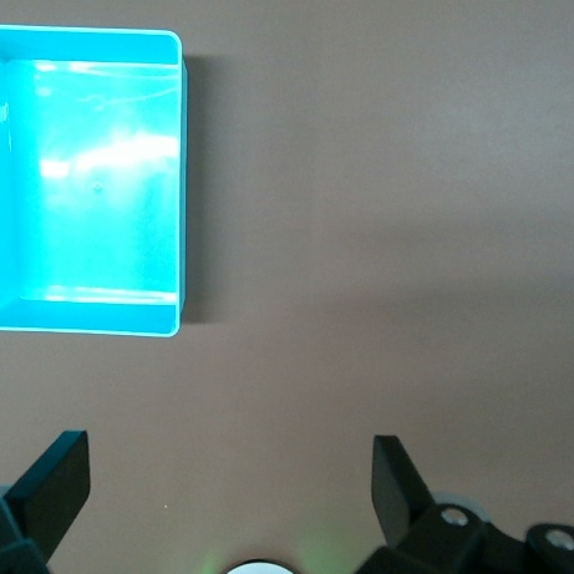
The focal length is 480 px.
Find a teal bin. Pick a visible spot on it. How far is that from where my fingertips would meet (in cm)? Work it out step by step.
Where the fingertips would meet: at (231, 463), depth ≈ 16.4 cm
Teal bin: at (67, 116), depth ≈ 59.1 cm
Forward = object depth − fingertip depth = 59.1 − 16.4 = 42.7 cm
Right of the fingertips ≈ -22.8 cm
Down from the fingertips ≈ -26.4 cm
Total distance = √(forward² + right² + down²) = √(42.7² + (-22.8)² + (-26.4)²) = 55.1 cm
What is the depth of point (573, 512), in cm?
70.4
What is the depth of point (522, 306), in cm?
64.1
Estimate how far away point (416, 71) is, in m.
0.581
